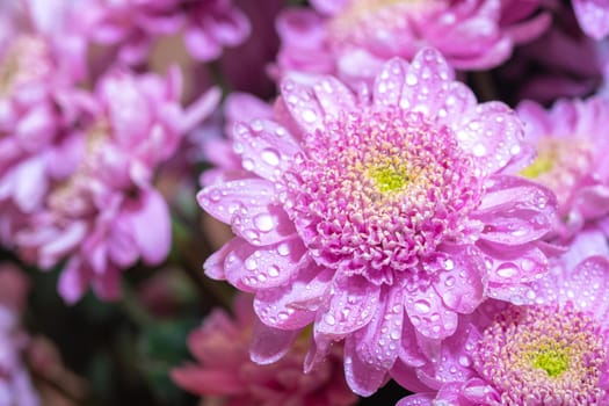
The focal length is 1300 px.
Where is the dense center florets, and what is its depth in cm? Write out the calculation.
Pixel: (381, 193)
Edge pixels: (292, 216), (471, 167)
Span in the image = sqrt((471 - 292)^2 + (216 - 167)^2) = 186 px
Physical span: about 3.0 cm
Distance = focal length * physical span / span in the image = 1300 * 3.0 / 186 = 21.0 cm
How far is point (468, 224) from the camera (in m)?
0.21
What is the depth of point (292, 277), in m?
0.21
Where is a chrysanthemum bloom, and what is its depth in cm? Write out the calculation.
Pixel: (379, 212)
Edge pixels: (205, 265), (550, 191)
Span in the image = sqrt((550 - 205)^2 + (265 - 191)^2) = 353 px
Physical span: about 5.7 cm
Distance = focal length * physical span / span in the image = 1300 * 5.7 / 353 = 21.0 cm
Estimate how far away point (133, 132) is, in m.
0.28
